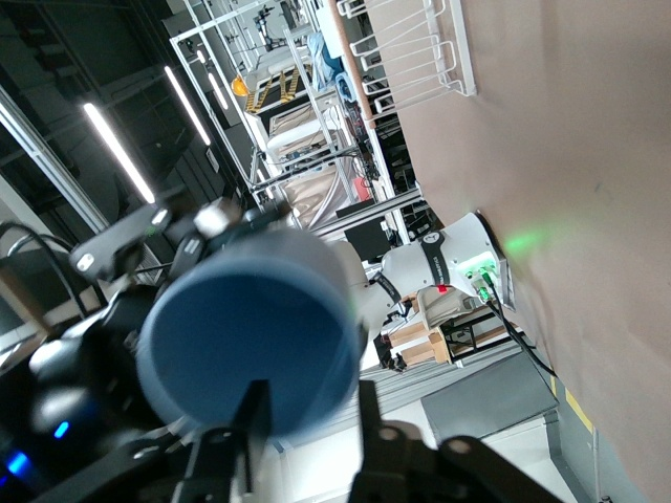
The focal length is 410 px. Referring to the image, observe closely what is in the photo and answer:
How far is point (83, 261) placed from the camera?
9.87 inches

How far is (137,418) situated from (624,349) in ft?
1.86

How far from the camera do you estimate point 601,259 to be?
1.628 feet

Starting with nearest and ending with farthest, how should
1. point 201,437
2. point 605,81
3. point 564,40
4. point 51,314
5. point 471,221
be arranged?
point 201,437
point 51,314
point 605,81
point 564,40
point 471,221

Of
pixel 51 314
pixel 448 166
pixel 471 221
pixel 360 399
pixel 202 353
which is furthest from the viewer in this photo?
pixel 448 166

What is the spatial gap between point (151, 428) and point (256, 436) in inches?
4.60

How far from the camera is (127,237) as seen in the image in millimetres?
251

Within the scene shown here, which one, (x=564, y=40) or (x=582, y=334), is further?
(x=582, y=334)

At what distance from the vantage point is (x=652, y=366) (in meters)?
0.47

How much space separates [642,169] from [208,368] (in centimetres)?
40.7

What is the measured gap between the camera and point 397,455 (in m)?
0.11

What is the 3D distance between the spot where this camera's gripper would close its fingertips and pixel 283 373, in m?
0.04

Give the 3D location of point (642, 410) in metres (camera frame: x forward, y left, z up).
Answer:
(0.531, -0.401, -0.208)

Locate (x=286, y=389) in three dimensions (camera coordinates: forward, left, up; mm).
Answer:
(186, 24, -63)

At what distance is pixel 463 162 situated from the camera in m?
0.91

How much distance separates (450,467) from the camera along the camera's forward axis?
0.10m

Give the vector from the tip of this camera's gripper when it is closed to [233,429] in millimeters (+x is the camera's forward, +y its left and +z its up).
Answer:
(-43, 21, 7)

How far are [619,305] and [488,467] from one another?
19.76 inches

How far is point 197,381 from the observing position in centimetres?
17.7

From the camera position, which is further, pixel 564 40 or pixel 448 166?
pixel 448 166

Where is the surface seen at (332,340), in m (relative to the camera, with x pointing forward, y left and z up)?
(0.201, 0.003, -0.043)

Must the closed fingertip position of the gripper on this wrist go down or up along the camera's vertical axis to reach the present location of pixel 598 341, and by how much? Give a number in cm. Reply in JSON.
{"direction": "down", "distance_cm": 6.8}

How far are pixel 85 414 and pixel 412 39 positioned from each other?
0.92 m

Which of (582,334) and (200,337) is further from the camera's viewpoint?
(582,334)

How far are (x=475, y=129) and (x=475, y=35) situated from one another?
7.23 inches

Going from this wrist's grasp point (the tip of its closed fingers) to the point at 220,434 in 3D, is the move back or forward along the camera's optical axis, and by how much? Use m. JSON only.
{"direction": "back", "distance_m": 0.047}

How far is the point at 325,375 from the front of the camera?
0.609 ft
